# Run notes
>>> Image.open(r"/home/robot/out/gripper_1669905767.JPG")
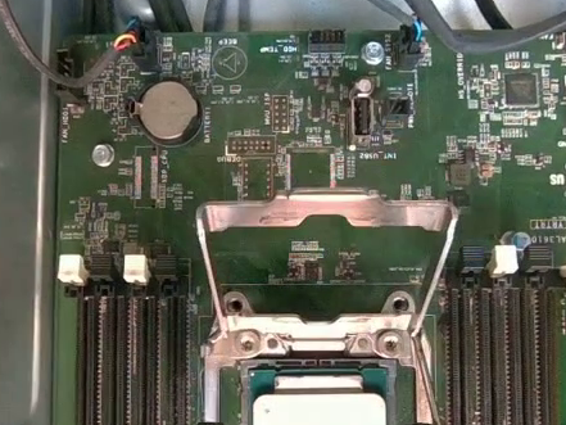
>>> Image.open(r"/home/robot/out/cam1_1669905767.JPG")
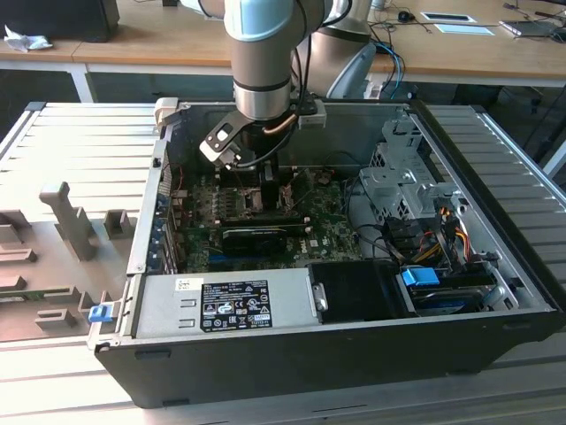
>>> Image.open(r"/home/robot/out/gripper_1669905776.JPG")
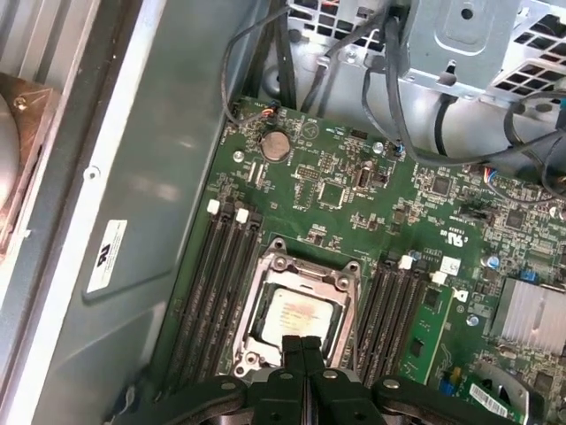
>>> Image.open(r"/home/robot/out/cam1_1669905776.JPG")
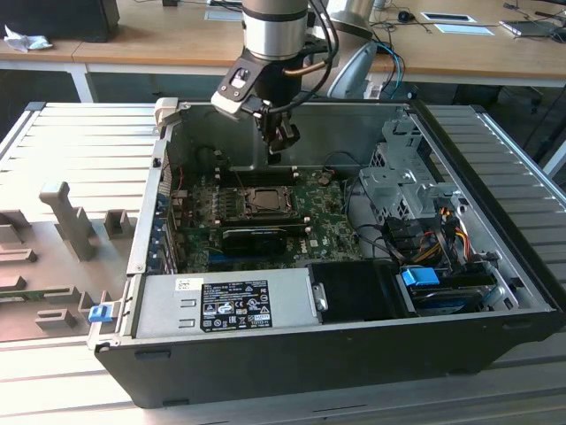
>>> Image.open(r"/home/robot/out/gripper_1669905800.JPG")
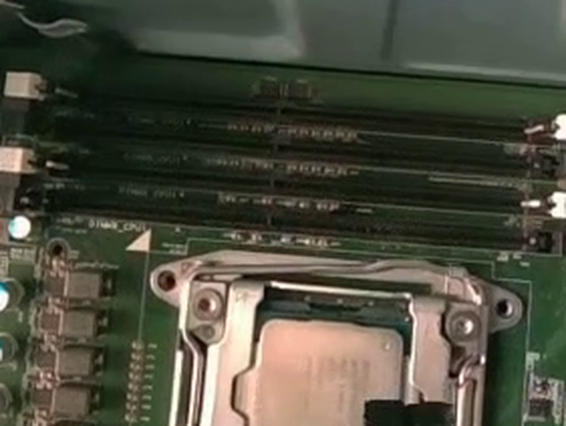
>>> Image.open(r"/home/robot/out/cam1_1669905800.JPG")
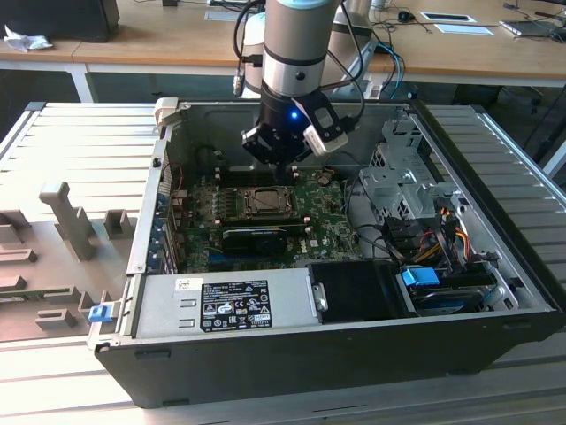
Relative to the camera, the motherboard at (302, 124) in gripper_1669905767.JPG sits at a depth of eighteen centimetres.
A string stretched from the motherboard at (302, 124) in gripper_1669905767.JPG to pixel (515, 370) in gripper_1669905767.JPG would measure eleven centimetres.
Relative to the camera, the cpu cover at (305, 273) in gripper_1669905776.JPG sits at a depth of twenty-five centimetres.
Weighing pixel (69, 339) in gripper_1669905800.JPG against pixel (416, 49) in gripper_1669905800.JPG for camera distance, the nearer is pixel (416, 49) in gripper_1669905800.JPG.
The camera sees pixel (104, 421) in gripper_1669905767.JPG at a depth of seventeen centimetres.
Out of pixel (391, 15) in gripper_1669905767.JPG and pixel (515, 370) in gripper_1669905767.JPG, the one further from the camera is pixel (391, 15) in gripper_1669905767.JPG.
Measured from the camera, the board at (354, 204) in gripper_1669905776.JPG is twenty-five centimetres away.
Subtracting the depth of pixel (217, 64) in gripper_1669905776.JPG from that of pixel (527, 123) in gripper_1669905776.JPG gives six centimetres.
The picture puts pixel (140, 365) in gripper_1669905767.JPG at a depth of seventeen centimetres.
